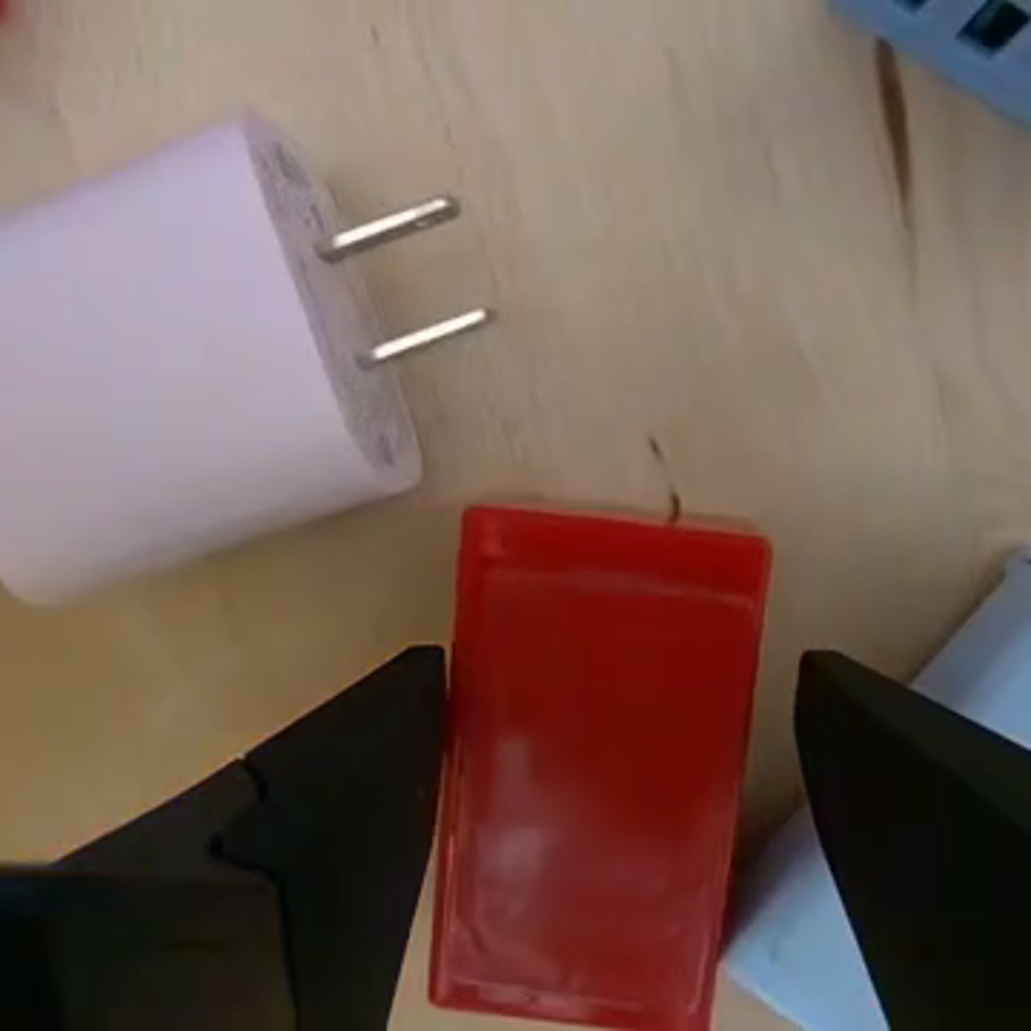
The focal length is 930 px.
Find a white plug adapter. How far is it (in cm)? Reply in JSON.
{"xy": [150, 350], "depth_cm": 9.6}
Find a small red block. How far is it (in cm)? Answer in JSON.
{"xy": [597, 760], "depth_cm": 10.7}
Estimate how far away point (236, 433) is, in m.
0.096
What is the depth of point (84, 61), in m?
0.120
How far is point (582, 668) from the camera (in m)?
0.106
